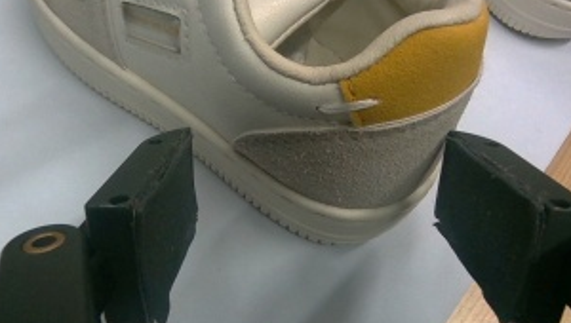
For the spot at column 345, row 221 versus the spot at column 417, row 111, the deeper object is the spot at column 345, row 221.
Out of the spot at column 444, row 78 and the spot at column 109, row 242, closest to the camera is the spot at column 109, row 242.
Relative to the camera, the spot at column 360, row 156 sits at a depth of 9.4 cm.
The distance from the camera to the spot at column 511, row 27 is 21.1 cm.
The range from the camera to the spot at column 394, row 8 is 12.2 cm.
